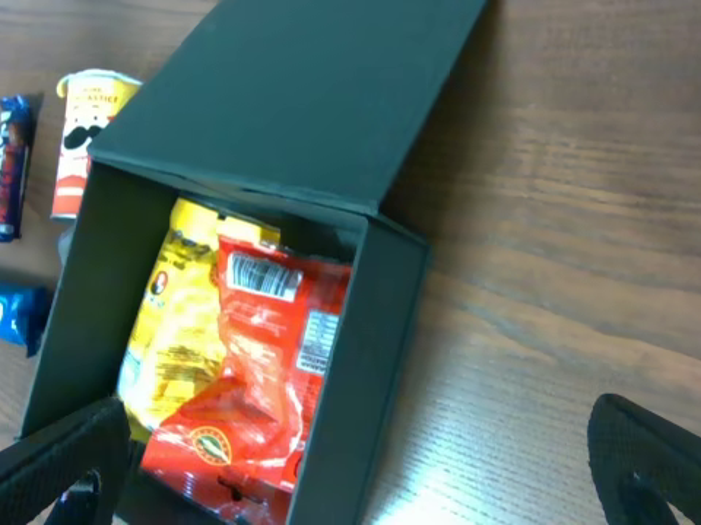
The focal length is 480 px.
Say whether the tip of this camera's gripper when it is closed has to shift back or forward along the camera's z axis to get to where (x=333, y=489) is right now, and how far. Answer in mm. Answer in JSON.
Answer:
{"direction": "forward", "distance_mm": 130}

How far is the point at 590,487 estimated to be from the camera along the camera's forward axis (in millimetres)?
217

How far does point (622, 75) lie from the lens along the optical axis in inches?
9.10

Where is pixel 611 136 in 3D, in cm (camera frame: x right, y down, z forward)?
(12.8, -6.2, 23.0)

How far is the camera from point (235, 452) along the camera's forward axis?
0.25 m

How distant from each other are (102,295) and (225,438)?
5.14 inches

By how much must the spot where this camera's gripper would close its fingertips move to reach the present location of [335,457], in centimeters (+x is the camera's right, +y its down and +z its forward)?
(-0.7, 5.6, 12.4)

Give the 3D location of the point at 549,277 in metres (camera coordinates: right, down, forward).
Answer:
(0.099, 0.008, 0.235)

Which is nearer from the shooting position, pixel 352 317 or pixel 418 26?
pixel 352 317

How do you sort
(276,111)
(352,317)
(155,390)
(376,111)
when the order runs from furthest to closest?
(155,390), (276,111), (376,111), (352,317)

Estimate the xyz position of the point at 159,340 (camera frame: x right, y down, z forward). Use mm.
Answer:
(-118, 48, 293)

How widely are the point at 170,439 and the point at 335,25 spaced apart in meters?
0.26

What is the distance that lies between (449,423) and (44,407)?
0.798 ft

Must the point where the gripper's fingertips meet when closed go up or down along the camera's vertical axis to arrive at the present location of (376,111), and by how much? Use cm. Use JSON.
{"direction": "up", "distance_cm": 10.6}

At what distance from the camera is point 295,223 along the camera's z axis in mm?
291

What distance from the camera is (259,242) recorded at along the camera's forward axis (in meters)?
0.28

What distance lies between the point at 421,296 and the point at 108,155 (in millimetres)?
198

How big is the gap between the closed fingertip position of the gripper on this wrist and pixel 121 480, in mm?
48

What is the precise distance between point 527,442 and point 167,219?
27.2cm

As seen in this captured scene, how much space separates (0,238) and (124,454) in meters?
0.45

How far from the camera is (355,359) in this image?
0.21 meters

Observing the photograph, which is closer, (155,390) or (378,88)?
(378,88)

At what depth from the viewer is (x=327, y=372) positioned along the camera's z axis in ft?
0.65

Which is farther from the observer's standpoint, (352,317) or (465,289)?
(465,289)

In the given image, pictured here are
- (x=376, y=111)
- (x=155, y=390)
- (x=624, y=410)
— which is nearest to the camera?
(x=624, y=410)

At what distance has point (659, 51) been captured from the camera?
0.739 feet

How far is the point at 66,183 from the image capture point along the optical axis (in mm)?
310
